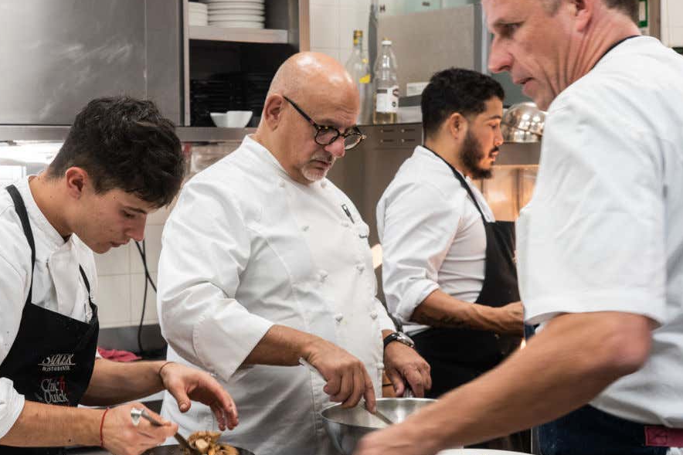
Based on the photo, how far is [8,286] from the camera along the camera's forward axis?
71.7 inches

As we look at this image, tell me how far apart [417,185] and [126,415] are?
2.00m

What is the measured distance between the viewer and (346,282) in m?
2.59

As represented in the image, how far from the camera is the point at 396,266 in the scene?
3478 mm

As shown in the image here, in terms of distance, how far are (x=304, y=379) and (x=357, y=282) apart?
0.32 m

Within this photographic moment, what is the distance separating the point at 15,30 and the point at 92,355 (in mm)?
1583

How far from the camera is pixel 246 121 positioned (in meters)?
3.68

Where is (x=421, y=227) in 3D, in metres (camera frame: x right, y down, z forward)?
(0.29, 0.00, 3.52)

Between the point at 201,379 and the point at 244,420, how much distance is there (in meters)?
0.39

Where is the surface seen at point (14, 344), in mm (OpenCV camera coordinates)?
(-667, 238, 1918)

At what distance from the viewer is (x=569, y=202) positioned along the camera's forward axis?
1142 millimetres

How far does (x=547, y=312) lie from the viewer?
112 centimetres

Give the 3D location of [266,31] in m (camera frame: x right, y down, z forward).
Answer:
(-0.30, -0.77, 3.77)

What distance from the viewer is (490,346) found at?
11.7 ft

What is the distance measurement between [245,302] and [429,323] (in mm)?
1198

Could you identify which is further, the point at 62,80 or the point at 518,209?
the point at 518,209

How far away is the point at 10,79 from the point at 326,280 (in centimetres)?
145

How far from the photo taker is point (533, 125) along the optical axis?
4.28 meters

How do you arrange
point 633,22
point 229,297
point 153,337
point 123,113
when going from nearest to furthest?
point 633,22, point 123,113, point 229,297, point 153,337

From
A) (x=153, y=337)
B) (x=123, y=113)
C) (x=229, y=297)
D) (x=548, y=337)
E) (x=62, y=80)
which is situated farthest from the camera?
(x=153, y=337)

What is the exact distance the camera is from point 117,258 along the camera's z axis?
4065 mm

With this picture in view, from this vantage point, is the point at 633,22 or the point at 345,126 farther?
the point at 345,126

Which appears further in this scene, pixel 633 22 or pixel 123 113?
pixel 123 113
